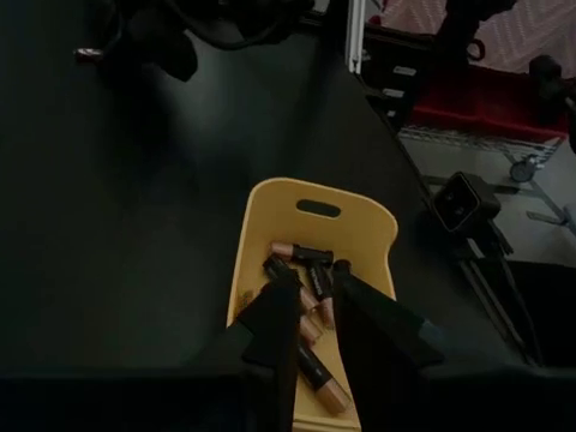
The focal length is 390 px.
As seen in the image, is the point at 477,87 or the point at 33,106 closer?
the point at 33,106

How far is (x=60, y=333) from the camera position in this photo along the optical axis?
0.714 feet

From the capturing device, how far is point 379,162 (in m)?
0.436

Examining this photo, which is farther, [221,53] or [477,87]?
[477,87]

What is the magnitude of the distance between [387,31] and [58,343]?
2.310ft

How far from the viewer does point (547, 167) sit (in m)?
2.468

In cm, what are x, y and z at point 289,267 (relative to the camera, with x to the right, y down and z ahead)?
(0.1, 3.7, 28.5)

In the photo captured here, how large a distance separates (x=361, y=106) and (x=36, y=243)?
0.411m

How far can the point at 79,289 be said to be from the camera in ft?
0.783

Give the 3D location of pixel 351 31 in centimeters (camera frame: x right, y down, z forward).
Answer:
(9.8, -28.6, 60.6)

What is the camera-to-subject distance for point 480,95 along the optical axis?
2.125m

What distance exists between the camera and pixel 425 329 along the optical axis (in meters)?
0.070

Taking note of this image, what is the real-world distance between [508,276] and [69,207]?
1.166 ft

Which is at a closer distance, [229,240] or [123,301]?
[123,301]

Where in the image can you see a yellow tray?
(253, 228)

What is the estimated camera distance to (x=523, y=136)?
2197 mm

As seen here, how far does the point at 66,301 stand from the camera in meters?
0.231
